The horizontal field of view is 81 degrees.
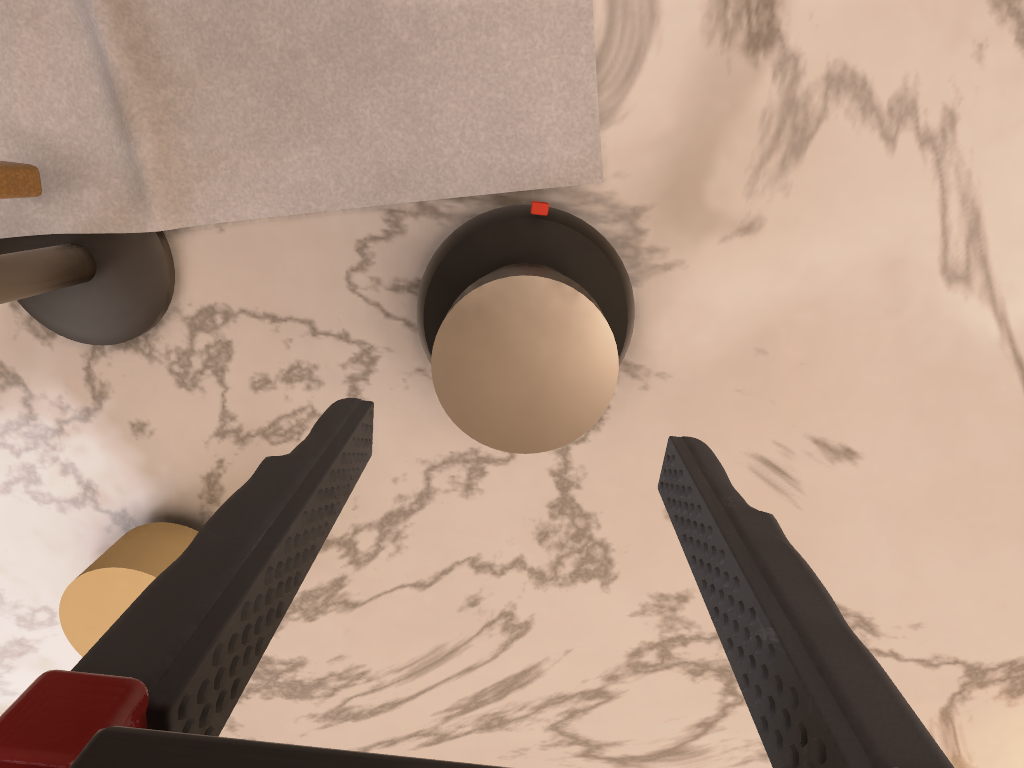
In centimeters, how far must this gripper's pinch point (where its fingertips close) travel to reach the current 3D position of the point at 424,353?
27.0

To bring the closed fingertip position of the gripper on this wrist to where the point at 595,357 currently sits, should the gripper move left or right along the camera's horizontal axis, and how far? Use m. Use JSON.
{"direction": "right", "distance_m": 0.039}

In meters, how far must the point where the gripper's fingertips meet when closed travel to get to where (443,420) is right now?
0.28

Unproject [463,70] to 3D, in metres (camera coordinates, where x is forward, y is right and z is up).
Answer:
(0.364, -0.030, 0.191)

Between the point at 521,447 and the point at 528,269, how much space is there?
0.296 ft

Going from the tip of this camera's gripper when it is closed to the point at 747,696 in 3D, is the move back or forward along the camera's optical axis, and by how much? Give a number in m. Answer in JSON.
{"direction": "back", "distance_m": 0.066}

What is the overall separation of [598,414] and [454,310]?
0.09m

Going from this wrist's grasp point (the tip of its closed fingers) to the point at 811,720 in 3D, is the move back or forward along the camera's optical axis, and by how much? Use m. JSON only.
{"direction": "back", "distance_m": 0.086}

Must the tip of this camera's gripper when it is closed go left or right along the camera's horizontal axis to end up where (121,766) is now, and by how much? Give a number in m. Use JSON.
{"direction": "left", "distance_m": 0.036}

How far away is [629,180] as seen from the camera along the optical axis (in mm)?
384

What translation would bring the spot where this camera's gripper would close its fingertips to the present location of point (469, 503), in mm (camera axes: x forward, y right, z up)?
(299, -35, -76)

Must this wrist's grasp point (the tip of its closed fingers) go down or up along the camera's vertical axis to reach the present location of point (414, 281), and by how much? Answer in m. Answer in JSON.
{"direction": "up", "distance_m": 0.087}

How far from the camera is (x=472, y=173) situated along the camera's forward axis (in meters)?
0.38

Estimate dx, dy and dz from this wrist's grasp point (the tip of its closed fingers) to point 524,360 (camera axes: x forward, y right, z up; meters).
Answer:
(0.125, 0.004, 0.029)

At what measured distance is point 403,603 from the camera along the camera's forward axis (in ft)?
1.64

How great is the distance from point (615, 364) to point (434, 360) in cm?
8.8

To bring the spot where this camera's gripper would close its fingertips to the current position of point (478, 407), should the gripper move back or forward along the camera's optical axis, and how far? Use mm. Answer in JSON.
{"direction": "forward", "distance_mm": 134}

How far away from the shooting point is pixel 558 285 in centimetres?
28.0

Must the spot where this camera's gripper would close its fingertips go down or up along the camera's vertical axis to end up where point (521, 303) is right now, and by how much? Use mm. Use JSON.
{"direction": "up", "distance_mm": 55}

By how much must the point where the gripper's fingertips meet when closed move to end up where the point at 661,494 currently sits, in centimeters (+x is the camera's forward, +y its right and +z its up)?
(-0.2, 3.9, -1.3)
